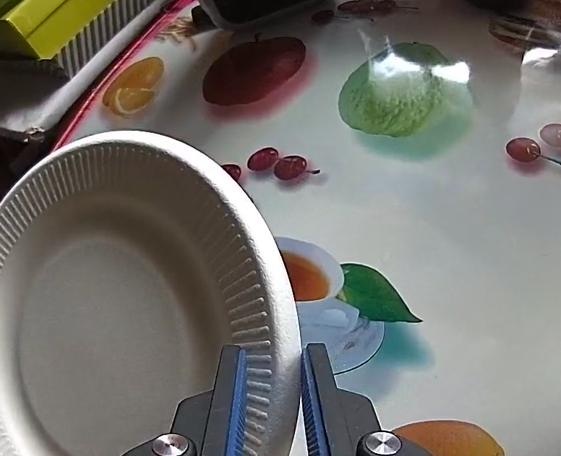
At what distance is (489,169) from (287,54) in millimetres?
180

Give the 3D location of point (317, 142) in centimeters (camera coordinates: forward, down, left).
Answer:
(26.2, -5.1, -2.2)

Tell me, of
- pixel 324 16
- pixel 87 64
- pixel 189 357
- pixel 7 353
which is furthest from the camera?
pixel 87 64

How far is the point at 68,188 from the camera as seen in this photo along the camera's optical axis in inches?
6.42

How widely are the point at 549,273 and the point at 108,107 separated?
359 mm

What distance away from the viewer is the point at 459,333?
6.96 inches

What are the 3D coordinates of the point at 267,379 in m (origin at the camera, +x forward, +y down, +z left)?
(0.119, 0.042, 0.003)

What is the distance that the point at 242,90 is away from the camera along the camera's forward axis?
1.031ft

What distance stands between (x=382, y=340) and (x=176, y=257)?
98mm

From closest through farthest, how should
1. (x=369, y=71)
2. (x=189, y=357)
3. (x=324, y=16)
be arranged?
(x=189, y=357)
(x=369, y=71)
(x=324, y=16)

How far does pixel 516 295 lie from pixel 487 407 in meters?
0.051

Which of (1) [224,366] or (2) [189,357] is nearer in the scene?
(1) [224,366]

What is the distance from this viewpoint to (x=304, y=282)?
215 mm

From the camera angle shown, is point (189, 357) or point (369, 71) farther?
point (369, 71)

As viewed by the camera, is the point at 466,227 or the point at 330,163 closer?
the point at 466,227

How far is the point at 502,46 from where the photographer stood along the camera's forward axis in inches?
10.11

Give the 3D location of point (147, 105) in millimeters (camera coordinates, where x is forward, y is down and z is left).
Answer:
(348, -102, 110)

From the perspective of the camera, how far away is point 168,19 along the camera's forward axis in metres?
0.434

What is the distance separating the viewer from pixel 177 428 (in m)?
0.084

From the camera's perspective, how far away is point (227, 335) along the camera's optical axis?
0.133m

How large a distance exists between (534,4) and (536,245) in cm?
21.6

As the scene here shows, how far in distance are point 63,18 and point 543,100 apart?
51.0 centimetres

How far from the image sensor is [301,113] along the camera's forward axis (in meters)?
0.279
